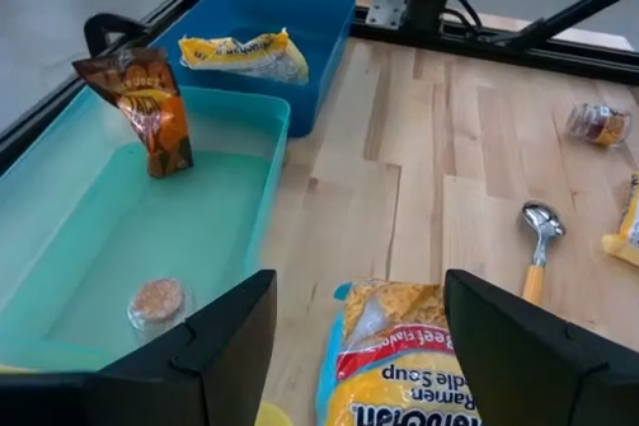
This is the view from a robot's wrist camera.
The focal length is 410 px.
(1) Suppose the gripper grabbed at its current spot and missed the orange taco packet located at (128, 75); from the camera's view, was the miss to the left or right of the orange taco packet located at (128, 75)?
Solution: Right.
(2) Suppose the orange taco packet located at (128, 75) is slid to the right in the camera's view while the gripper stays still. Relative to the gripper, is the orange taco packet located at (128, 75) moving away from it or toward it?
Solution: Toward it.
